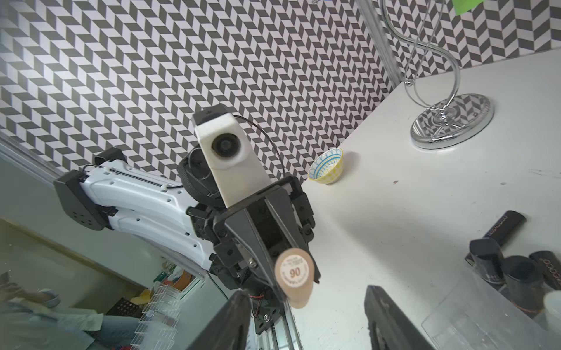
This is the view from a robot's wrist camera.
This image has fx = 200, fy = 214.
Would you say point x=460, y=280 sits under 10 centimetres away from the camera? (yes/no)
no
Find the depth of point x=247, y=61.
approximately 57.3 centimetres
Quick one: point x=235, y=135 or point x=299, y=99, which is farther out from the camera?
point x=299, y=99
So which is further, point x=242, y=75 or point x=503, y=283?
point x=242, y=75
